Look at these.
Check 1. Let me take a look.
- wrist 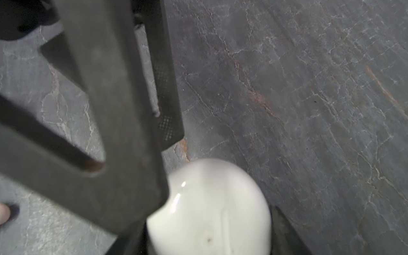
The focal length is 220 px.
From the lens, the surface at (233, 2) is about 283 mm away.
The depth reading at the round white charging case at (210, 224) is 82 mm.
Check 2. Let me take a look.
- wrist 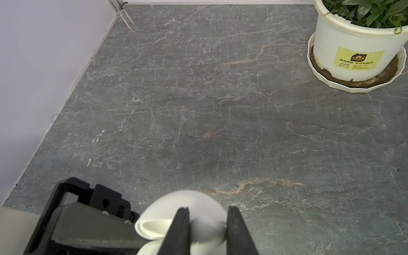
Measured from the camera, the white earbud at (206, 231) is 93 mm away.
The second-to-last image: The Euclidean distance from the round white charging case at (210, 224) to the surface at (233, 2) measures 282 mm.
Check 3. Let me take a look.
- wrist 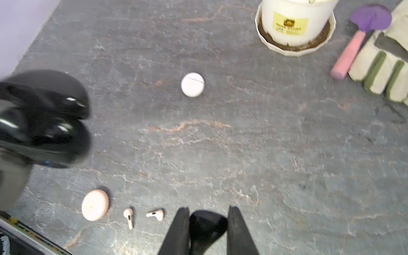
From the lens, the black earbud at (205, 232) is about 102 mm away.
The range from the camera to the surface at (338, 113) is 407 mm.
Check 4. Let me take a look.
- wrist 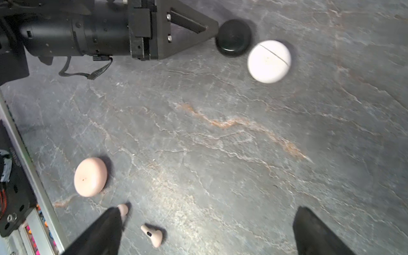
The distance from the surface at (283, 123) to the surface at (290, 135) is 14 mm.
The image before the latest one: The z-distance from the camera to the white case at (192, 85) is 454 mm.
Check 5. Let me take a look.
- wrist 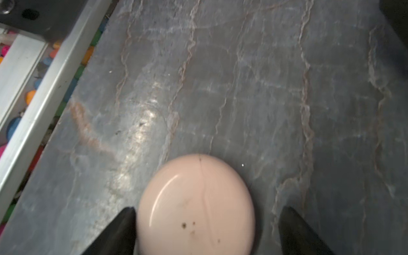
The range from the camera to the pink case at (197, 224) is 89 mm.
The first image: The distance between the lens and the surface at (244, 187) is 87 mm.
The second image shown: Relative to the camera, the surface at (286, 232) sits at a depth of 353 mm.
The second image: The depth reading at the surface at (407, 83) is 381 mm.
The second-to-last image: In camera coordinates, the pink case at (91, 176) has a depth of 309 mm.
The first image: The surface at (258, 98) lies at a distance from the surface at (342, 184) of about 119 mm.
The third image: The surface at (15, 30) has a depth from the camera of 575 mm.
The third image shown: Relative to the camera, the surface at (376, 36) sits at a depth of 420 mm.
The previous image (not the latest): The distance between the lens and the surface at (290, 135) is 248 mm.
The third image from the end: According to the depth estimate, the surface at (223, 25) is 499 mm from the camera.
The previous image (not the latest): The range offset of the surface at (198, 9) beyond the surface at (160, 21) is 101 mm.
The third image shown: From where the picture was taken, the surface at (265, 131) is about 420 mm away.
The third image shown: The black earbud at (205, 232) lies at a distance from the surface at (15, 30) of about 766 mm.
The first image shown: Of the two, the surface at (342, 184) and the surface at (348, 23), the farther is the surface at (348, 23).
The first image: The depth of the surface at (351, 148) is 247 mm.
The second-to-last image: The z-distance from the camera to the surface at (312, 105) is 244 mm.
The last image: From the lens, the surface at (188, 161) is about 96 mm away.
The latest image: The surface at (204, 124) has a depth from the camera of 116 mm.
